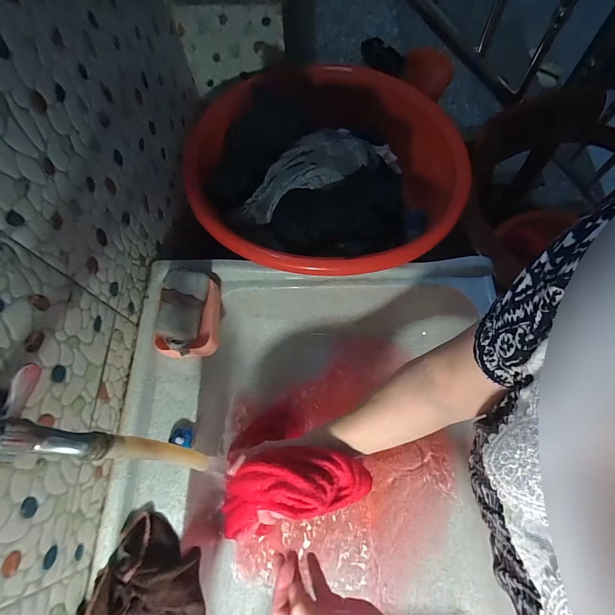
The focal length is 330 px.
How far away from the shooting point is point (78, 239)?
15.86 inches

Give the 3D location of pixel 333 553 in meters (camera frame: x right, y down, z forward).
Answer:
(0.046, 0.423, 0.544)

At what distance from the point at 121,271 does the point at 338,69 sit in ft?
1.922

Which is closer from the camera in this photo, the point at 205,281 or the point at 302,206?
the point at 205,281

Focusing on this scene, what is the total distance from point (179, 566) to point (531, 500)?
15.99 inches

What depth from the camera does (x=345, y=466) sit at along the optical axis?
393 mm

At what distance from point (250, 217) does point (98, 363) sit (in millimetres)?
338

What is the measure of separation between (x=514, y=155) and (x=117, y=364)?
93.8cm

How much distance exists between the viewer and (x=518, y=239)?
2.704 ft

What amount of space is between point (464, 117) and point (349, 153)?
53.7cm

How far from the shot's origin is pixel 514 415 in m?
0.242

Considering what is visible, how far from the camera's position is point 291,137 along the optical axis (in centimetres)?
66.4

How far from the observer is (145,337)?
0.513 m

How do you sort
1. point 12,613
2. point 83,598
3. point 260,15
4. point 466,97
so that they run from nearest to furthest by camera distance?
point 12,613 < point 83,598 < point 260,15 < point 466,97

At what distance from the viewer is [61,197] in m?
0.380

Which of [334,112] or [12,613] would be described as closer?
[12,613]

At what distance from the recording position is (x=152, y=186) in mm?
589

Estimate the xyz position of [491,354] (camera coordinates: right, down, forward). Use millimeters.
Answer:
(158, 41, 270)

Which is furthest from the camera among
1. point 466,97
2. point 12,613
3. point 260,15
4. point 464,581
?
point 466,97

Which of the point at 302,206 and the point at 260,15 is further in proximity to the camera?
the point at 260,15

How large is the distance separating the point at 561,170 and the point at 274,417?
1.030m

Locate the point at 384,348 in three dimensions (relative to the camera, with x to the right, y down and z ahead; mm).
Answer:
(164, 88, 679)

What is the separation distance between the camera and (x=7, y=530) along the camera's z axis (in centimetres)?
29.8
